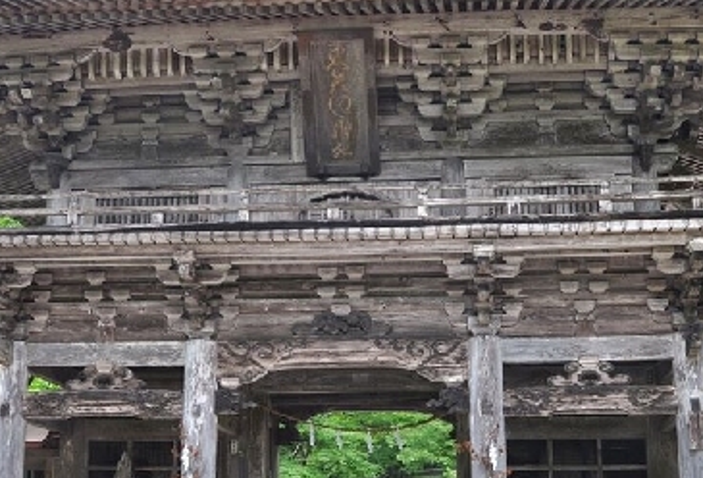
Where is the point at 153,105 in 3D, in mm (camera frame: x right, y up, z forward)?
(-1998, 1351, 10710)

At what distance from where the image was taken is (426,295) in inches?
392

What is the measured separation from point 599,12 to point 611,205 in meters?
1.92

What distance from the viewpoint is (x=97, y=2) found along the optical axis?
9408 millimetres

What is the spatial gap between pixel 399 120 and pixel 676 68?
2647 millimetres

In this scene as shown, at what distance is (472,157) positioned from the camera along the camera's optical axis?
10446 millimetres

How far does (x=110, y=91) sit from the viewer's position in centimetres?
1049

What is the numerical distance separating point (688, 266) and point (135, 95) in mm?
5499

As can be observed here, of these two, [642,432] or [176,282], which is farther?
[642,432]

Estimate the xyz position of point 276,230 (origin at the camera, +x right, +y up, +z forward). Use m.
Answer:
(-0.64, 0.08, 9.15)

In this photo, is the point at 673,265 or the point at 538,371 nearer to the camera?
the point at 673,265

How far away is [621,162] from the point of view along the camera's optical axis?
10.4 m

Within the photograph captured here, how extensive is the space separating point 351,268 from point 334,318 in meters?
0.60

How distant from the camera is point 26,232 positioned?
9.50 metres

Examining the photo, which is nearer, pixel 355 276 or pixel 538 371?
pixel 355 276

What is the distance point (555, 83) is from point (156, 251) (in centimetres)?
413

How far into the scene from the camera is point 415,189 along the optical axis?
10295mm

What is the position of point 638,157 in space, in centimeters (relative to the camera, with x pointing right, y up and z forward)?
(279, 80, 1036)

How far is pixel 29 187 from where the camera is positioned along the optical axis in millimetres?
14066

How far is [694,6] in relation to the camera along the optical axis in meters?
9.44

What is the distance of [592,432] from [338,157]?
13.8ft
